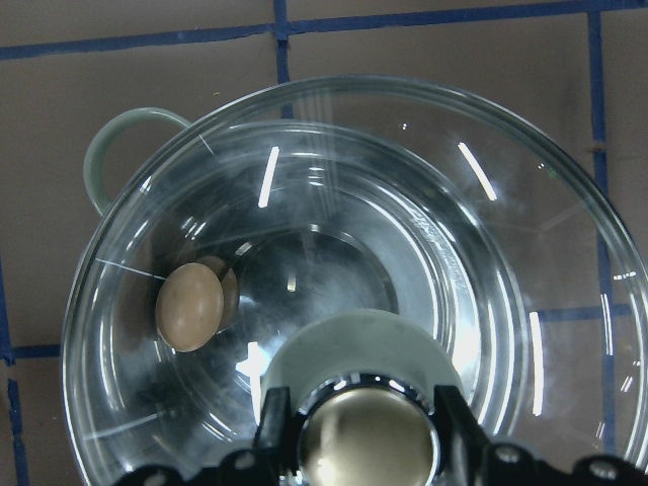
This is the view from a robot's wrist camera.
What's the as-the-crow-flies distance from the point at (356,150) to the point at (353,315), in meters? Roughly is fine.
Around 0.09 meters.

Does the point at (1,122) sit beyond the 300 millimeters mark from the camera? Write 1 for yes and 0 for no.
1

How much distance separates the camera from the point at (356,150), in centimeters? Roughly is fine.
Maybe 22 centimeters.

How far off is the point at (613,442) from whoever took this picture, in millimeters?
It's roughly 367 millimeters from the lens.

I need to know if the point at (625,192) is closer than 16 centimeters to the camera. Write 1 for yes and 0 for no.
0

